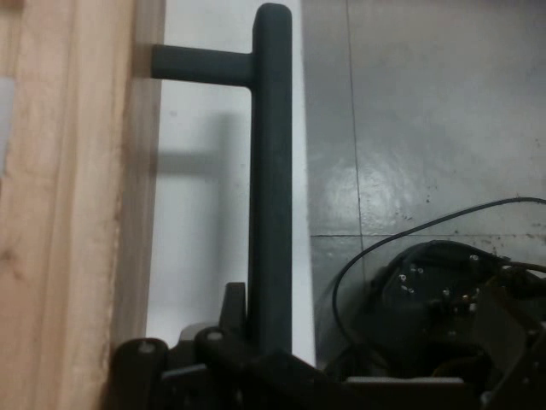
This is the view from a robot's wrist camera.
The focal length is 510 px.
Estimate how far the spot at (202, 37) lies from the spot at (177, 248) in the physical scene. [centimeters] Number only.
11.4
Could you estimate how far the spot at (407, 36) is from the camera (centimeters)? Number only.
94.8
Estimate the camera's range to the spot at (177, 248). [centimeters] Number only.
24.8
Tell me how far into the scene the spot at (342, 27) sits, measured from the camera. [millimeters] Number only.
931
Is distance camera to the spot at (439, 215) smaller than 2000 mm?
Yes
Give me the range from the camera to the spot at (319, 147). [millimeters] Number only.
875
